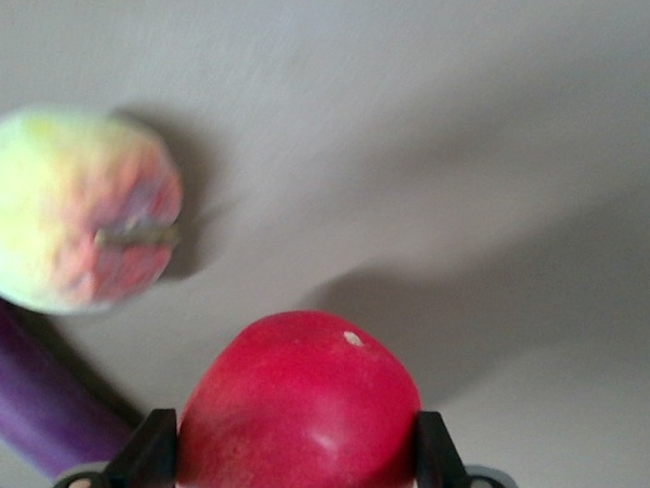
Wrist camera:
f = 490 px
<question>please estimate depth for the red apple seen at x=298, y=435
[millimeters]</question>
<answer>130</answer>
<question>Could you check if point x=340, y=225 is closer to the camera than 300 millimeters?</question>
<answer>yes</answer>
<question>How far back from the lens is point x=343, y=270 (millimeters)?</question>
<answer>221</answer>
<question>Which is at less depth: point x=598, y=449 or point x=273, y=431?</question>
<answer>point x=273, y=431</answer>
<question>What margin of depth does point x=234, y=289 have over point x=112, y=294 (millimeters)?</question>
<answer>47</answer>
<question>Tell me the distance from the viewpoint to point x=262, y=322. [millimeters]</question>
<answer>158</answer>
